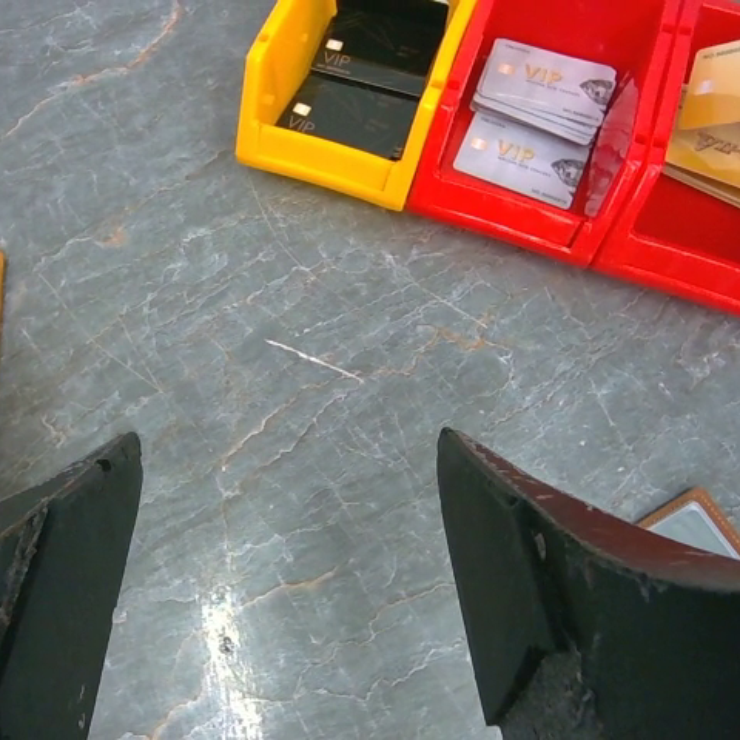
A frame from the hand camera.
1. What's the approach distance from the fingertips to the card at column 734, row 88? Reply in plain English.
30.0 cm more.
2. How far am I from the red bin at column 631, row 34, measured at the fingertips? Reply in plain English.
roughly 42.0 cm
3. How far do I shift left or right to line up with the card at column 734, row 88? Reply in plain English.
28.2 cm to the right, roughly.
